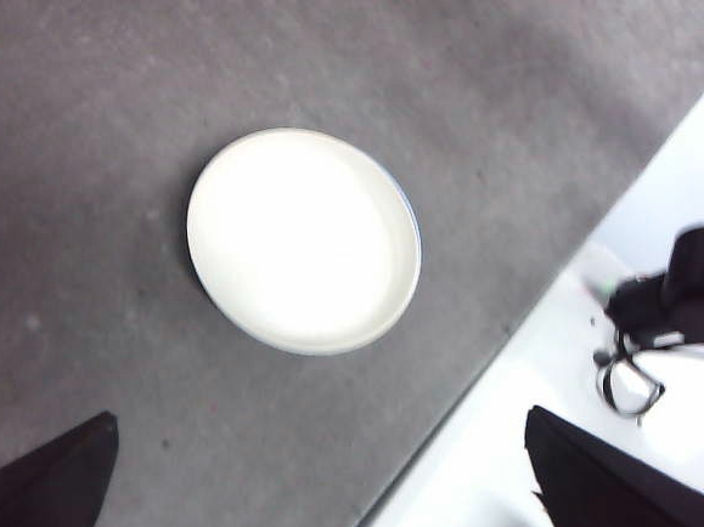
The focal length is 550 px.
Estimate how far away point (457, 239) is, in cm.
53.8
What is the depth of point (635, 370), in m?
0.54
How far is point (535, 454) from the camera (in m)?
0.12
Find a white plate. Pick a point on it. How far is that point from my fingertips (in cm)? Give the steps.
Where the fingertips would meet: at (328, 424), depth ≈ 12.3 cm
White plate: at (305, 239), depth ≈ 48.6 cm
Forward = object depth - fingertip depth = 48.6 - 12.3 = 36.3 cm
Right of the fingertips ≈ -1.7 cm
Down from the fingertips ≈ -7.6 cm
Distance = sqrt(forward^2 + right^2 + down^2) = sqrt(36.3^2 + (-1.7)^2 + (-7.6)^2) = 37.1 cm
